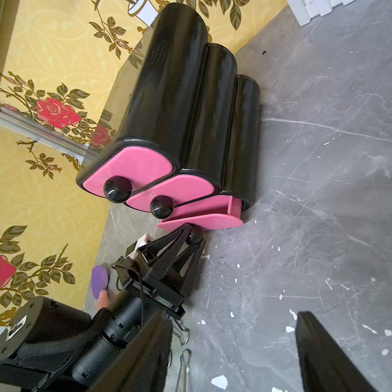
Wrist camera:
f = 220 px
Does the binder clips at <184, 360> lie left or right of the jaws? Left.
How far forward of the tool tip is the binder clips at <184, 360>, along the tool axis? 0.114 metres.
